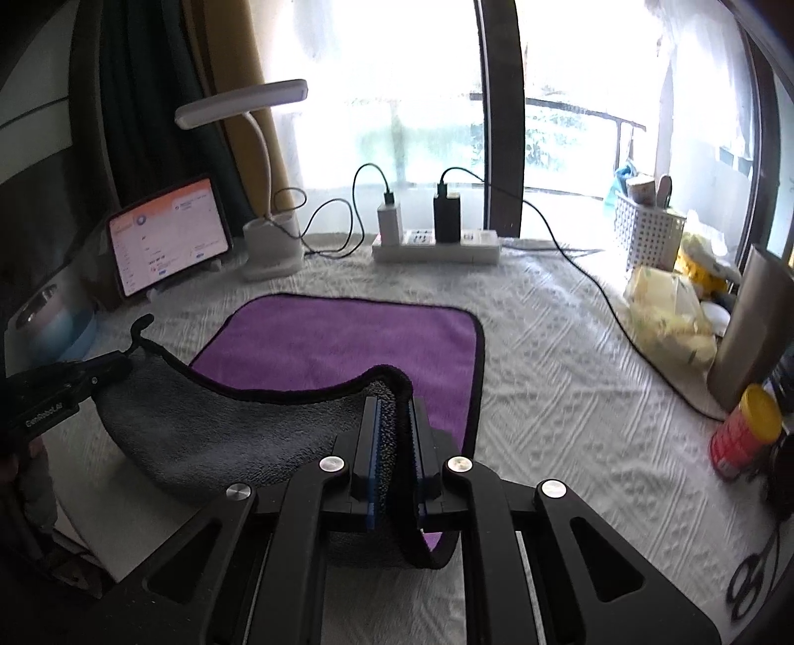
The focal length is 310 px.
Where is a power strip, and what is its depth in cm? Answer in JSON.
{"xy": [478, 247], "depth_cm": 41.2}
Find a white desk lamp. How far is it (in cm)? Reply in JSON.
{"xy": [274, 254], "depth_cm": 46.3}
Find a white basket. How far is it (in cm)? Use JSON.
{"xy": [646, 231], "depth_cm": 30.0}
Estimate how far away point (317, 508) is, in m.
0.062
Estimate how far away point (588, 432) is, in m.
0.188
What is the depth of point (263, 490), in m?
0.071
